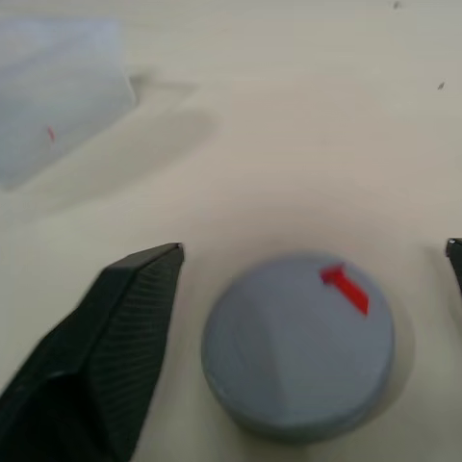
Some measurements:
**Checking: how far is the lid from my camera right now in mm?**
79 mm

**will need to grip the lid, how wide is it
(Unit: mm)**
41 mm

